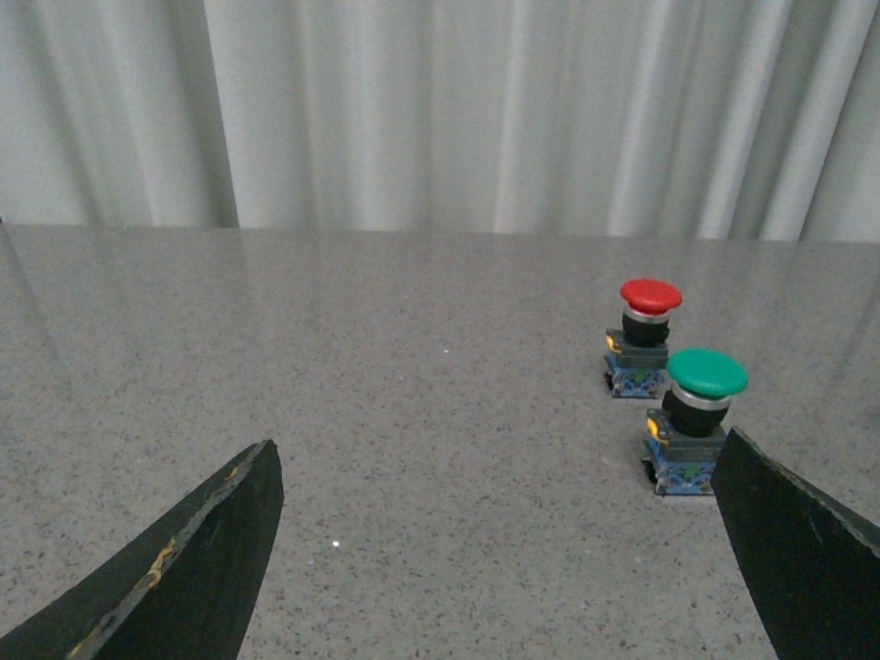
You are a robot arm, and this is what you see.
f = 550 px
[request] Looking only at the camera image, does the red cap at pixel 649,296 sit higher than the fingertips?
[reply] Yes.
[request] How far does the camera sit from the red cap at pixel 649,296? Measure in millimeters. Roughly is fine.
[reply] Roughly 350 mm.
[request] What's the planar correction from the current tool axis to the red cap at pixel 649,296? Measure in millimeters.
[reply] Shift 124 mm right and 85 mm down.
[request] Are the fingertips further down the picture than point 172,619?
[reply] No.
